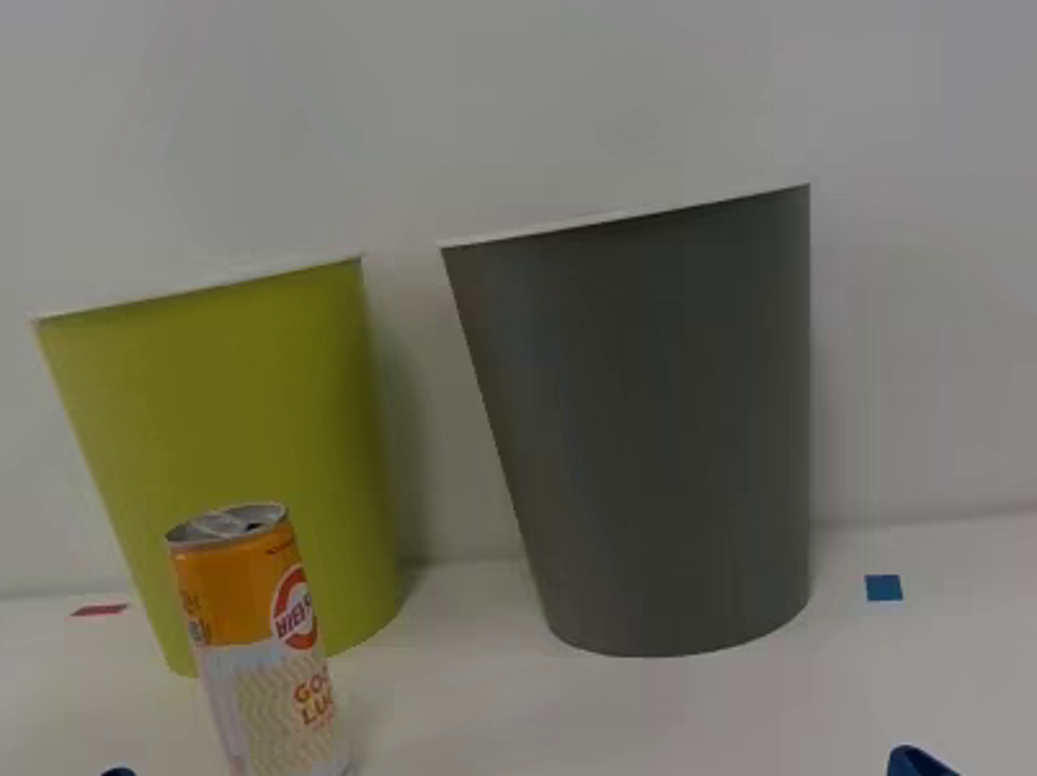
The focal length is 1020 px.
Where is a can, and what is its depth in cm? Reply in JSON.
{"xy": [266, 699], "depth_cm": 41.7}
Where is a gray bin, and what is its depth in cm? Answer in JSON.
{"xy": [651, 431], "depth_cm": 49.1}
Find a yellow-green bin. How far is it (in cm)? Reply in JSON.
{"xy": [223, 442], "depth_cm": 55.2}
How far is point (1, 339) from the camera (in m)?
0.767
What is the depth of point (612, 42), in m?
0.612
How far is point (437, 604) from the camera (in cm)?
67.2
